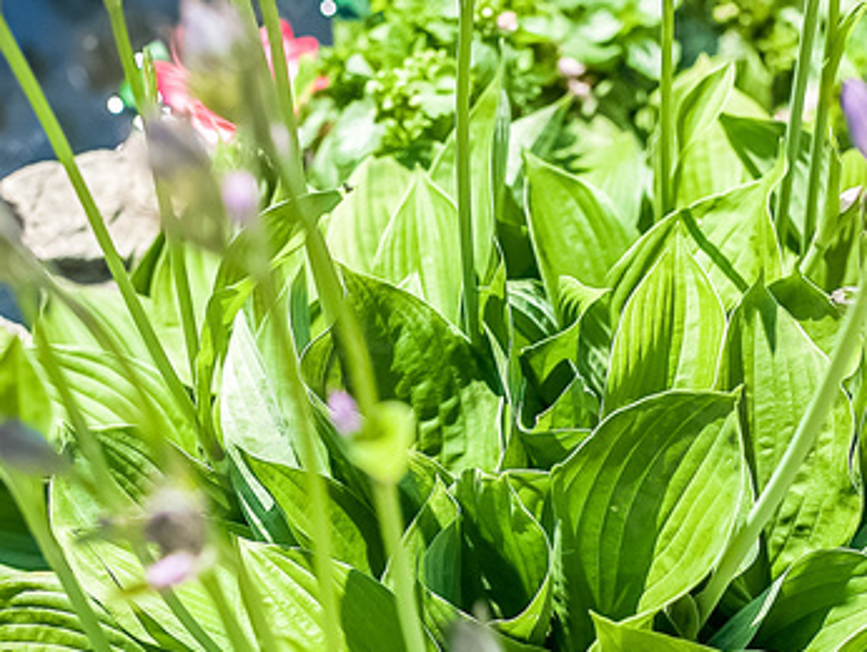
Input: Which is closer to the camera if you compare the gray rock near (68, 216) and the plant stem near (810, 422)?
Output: The plant stem
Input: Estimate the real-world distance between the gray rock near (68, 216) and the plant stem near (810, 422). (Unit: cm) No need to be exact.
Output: Approx. 81 centimeters
